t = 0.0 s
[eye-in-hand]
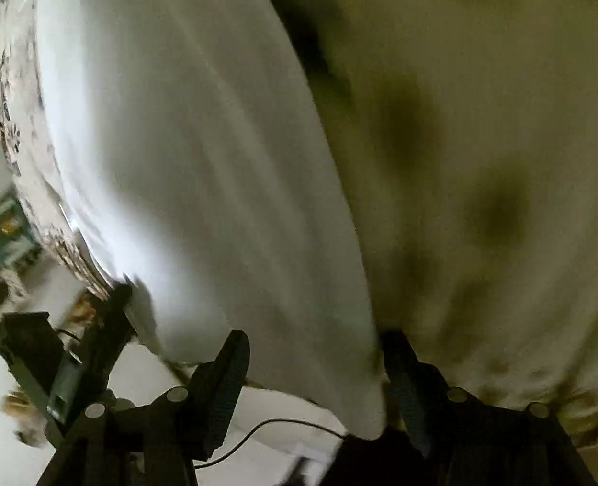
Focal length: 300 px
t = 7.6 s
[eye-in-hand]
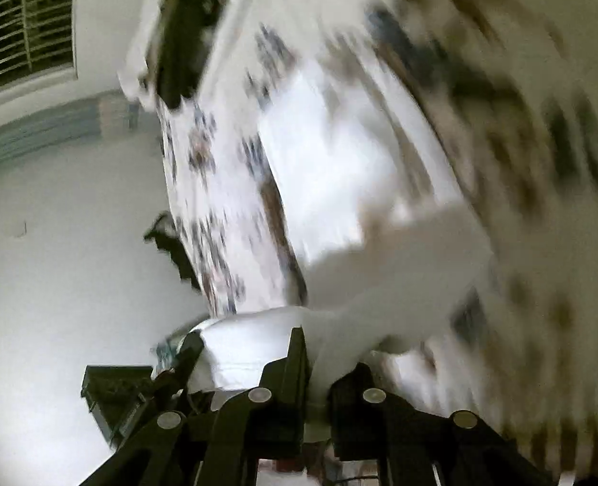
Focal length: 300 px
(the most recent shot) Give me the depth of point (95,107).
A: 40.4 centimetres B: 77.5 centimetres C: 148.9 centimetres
C
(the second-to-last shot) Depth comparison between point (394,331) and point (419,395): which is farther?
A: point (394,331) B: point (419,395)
A
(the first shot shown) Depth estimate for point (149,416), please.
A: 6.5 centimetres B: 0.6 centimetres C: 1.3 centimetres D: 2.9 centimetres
A
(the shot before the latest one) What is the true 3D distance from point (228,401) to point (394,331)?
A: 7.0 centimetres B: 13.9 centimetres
A
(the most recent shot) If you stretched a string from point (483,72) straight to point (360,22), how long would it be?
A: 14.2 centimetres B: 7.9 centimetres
A
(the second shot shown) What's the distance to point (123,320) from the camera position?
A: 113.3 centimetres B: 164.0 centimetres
B
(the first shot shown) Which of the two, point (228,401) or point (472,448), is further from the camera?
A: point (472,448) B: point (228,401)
B
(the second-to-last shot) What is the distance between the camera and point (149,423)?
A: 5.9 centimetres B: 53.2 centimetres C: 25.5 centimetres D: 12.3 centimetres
A
